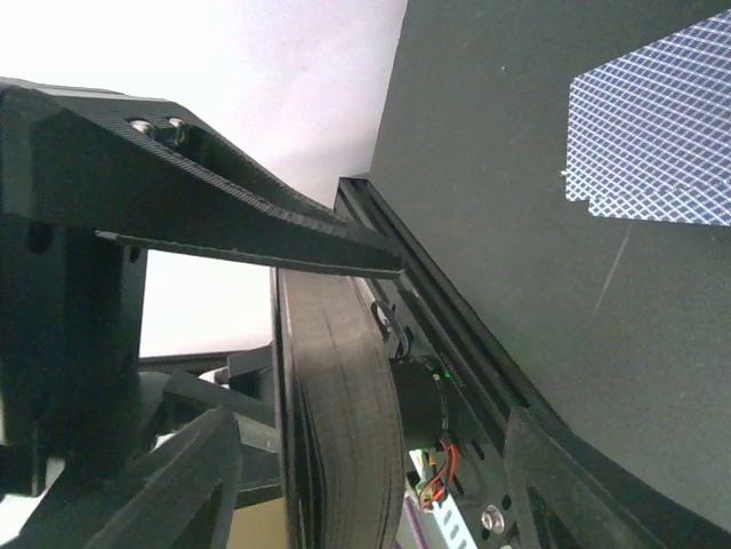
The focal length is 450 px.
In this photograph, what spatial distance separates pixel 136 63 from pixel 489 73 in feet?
1.087

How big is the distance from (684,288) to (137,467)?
197 mm

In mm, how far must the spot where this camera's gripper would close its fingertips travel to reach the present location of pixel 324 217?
49

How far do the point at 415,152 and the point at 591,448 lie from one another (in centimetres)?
33.8

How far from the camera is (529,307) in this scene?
0.257m

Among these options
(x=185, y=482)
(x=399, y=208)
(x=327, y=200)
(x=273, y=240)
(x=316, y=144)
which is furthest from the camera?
(x=327, y=200)

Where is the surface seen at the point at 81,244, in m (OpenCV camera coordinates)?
(-0.062, -0.007, 0.098)

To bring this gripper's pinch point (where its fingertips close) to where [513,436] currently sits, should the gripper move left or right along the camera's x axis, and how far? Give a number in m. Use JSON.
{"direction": "right", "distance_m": 0.028}

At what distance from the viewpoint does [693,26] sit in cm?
17.2

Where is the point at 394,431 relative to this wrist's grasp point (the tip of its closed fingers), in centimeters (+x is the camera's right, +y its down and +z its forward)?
(0.5, 0.4, 1.2)

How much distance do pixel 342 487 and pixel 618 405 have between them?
160mm

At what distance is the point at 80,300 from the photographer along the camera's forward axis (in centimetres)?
10.3

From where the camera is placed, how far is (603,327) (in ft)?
0.692

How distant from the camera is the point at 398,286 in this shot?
38.8 centimetres

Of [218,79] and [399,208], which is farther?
[218,79]

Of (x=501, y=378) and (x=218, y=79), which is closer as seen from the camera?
(x=501, y=378)

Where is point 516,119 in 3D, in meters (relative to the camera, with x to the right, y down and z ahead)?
(0.093, -0.093, 0.264)

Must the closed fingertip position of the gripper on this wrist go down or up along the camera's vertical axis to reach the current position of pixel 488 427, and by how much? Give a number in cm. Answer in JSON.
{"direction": "down", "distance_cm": 6.1}

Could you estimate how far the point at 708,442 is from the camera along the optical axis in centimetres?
16.9

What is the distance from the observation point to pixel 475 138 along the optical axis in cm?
30.2

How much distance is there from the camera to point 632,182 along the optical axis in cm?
19.6

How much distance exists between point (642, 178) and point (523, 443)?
0.159 meters

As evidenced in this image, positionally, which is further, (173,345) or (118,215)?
(173,345)

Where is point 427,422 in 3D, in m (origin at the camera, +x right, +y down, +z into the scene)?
(0.046, 0.100, 0.306)

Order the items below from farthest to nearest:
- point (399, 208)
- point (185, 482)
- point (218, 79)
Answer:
point (218, 79) > point (399, 208) > point (185, 482)

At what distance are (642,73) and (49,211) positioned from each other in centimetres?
22.3

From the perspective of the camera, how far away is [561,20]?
23.2 cm
